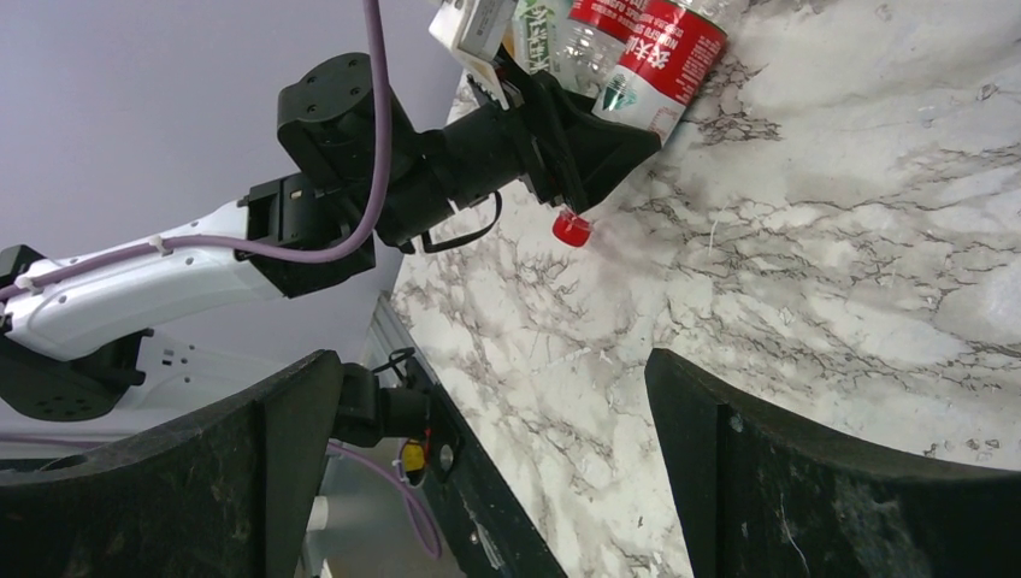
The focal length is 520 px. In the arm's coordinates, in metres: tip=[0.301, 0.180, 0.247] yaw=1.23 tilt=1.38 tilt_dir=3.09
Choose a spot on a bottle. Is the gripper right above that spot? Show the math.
Bottle: at (674, 45)
Where the gripper would land: (859, 409)
Gap right in the picture ≈ -0.041 m
Gap up in the picture ≈ 0.254 m
Picture right, in the arm's axes = (cos(yaw), sin(yaw)) = (cos(1.23), sin(1.23)) = (0.334, 0.942)
Picture up, in the arm's axes = (-sin(yaw), cos(yaw)) = (-0.942, 0.334)
Move = gap right * picture right + gap up * picture up = -0.041 * (0.334, 0.942) + 0.254 * (-0.942, 0.334) = (-0.253, 0.046) m
Target = tip + move = (0.301, 0.180) + (-0.253, 0.046) = (0.048, 0.226) m
Length of the move = sqrt((-0.253)^2 + 0.046^2) = 0.257 m
Lined up (within 0.02 m)? 0.257 >= 0.02, so no
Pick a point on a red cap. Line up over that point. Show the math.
Red cap: at (572, 229)
Where the gripper would land: (859, 409)
Gap right in the picture ≈ -0.172 m
Gap up in the picture ≈ 0.167 m
Picture right, in the arm's axes = (cos(yaw), sin(yaw)) = (cos(1.23), sin(1.23)) = (0.334, 0.942)
Picture up, in the arm's axes = (-sin(yaw), cos(yaw)) = (-0.942, 0.334)
Move = gap right * picture right + gap up * picture up = -0.172 * (0.334, 0.942) + 0.167 * (-0.942, 0.334) = (-0.215, -0.106) m
Target = tip + move = (0.301, 0.180) + (-0.215, -0.106) = (0.086, 0.074) m
Length of the move = sqrt((-0.215)^2 + (-0.106)^2) = 0.240 m
Lined up before the move (within 0.02 m)? 0.240 >= 0.02, so no
